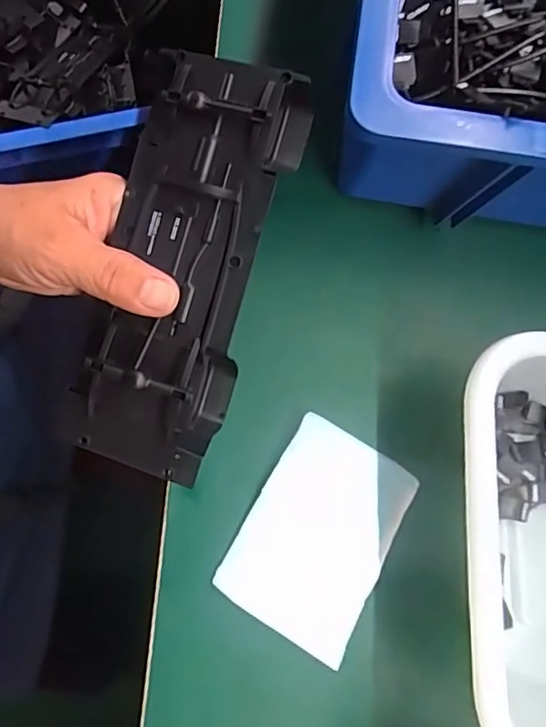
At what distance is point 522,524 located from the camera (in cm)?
33.8

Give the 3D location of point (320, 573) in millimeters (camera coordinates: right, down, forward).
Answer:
(20, 103, 319)

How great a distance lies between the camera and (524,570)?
336 mm

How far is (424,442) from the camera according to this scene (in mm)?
354

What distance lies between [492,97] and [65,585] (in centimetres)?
43.9

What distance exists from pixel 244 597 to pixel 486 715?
10.9 centimetres

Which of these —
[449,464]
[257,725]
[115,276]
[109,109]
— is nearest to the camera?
[115,276]

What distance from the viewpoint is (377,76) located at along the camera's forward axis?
0.777 feet

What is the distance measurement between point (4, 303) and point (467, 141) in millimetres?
353

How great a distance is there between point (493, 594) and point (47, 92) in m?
0.543

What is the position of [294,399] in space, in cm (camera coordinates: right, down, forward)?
(0.9, 1.7, 33.0)

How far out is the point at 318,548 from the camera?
0.320 meters

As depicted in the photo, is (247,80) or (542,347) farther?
(542,347)

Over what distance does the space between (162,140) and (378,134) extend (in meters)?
0.096

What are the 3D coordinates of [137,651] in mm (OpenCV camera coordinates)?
(-108, 213, 465)

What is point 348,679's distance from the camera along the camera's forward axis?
0.320 m

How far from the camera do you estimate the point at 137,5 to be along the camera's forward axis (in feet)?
1.912

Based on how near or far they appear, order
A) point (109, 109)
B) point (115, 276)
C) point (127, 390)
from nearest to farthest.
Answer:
1. point (115, 276)
2. point (127, 390)
3. point (109, 109)

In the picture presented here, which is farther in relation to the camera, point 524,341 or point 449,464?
point 449,464

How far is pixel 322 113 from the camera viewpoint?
46.5cm

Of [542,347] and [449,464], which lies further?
[449,464]

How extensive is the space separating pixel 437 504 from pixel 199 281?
192 mm

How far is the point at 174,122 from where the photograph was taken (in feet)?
0.788
